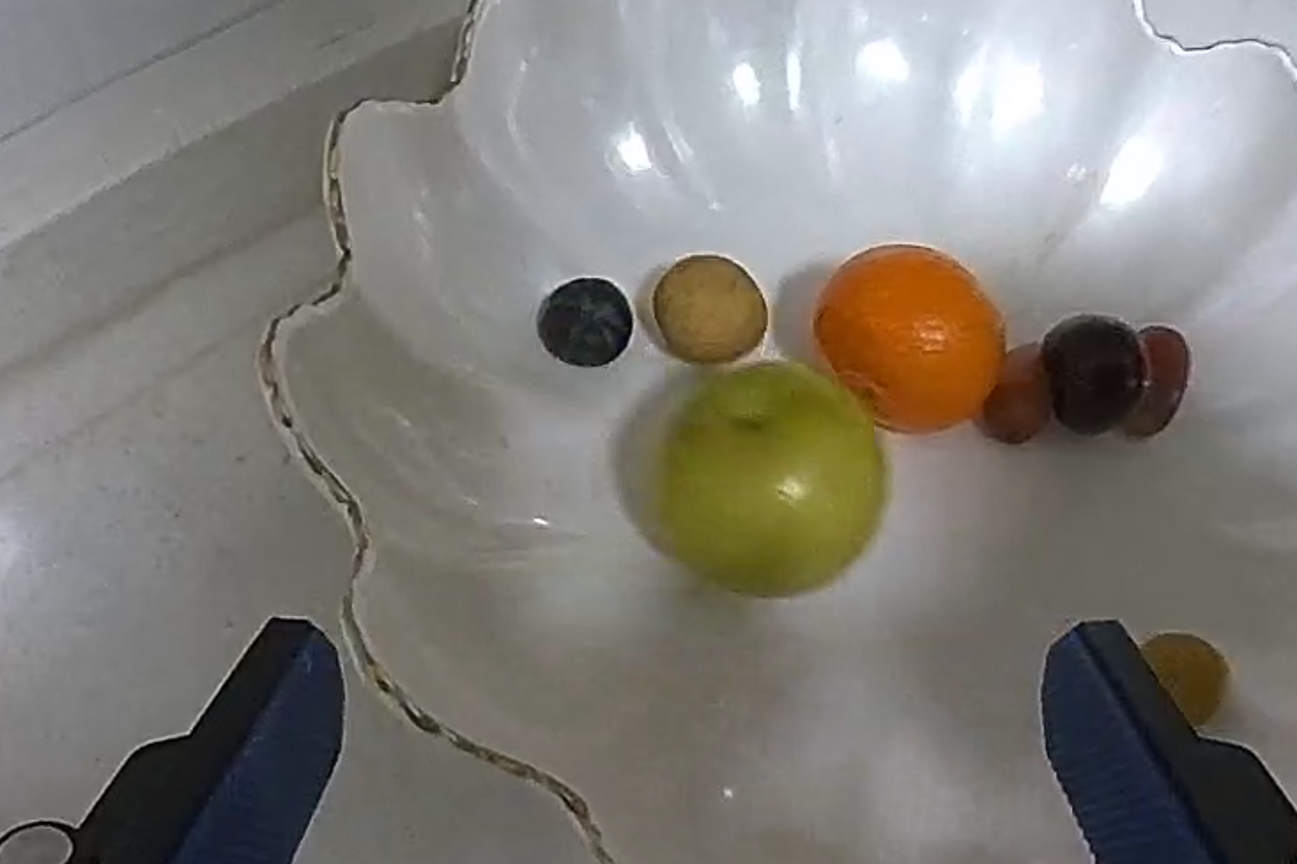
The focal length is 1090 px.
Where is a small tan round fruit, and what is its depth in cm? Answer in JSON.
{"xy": [710, 308], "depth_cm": 26.9}
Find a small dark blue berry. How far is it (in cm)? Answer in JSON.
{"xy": [583, 317], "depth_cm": 26.3}
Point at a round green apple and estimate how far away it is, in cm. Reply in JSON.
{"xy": [772, 477], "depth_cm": 20.9}
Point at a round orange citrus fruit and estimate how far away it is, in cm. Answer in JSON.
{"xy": [910, 335], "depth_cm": 23.9}
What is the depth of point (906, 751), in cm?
21.3
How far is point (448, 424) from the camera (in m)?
0.229
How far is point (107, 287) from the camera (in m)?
0.274
